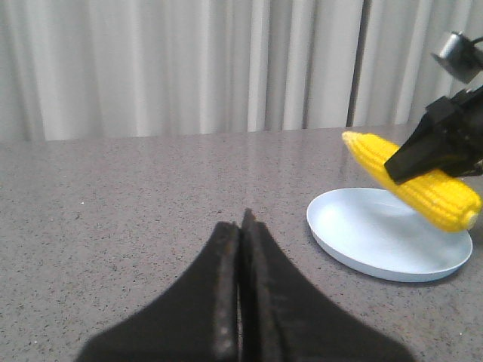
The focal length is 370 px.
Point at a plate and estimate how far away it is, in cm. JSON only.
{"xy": [366, 228], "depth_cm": 46.2}
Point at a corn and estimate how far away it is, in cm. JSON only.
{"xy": [443, 199], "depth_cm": 36.1}
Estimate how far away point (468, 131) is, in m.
0.339
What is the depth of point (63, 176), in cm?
59.2
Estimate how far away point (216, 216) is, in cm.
48.6
